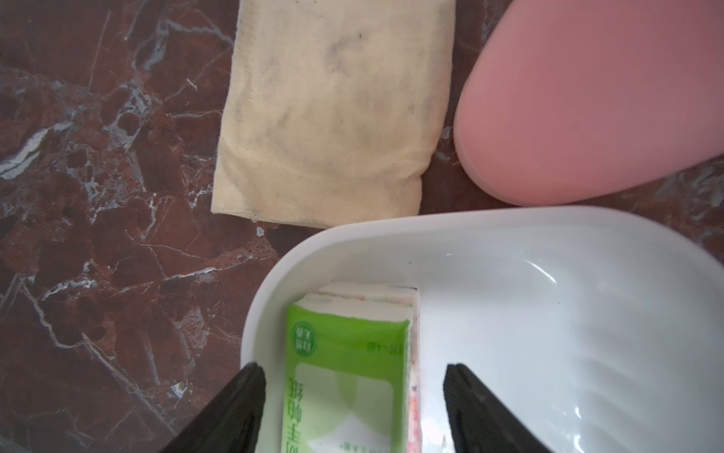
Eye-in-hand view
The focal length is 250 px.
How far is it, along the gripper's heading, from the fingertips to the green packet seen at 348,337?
0.7 centimeters.

